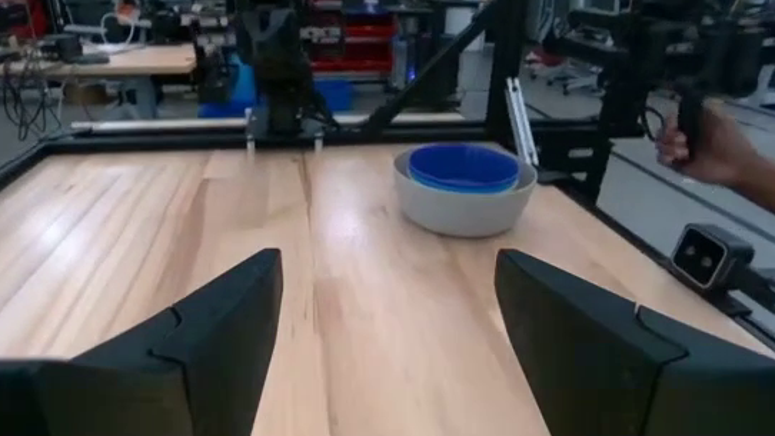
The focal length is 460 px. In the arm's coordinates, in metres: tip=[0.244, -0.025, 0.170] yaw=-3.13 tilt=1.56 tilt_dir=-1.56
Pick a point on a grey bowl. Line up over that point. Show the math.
Grey bowl: pixel (462, 212)
Spot straight below the gripper: below the picture
Offset right in the picture ≈ 0.103 m
Offset up in the picture ≈ 0.335 m
Picture right, in the arm's axes = (cos(yaw), sin(yaw)) = (cos(-3.13), sin(-3.13)) = (-1.000, -0.012)
Picture up, in the arm's axes = (-sin(yaw), cos(yaw)) = (0.012, -1.000)
Move = offset right · picture right + offset up · picture up = 0.103 · (-1.000, -0.012) + 0.335 · (0.012, -1.000) = (-0.099, -0.336) m
New position = tip + move = (0.244, -0.025) + (-0.099, -0.336) = (0.145, -0.361) m
Length of the move = √((-0.099)² + (-0.336)²) = 0.350 m
Lined up to begin with (within 0.02 m)? 0.350 ≥ 0.02, so no
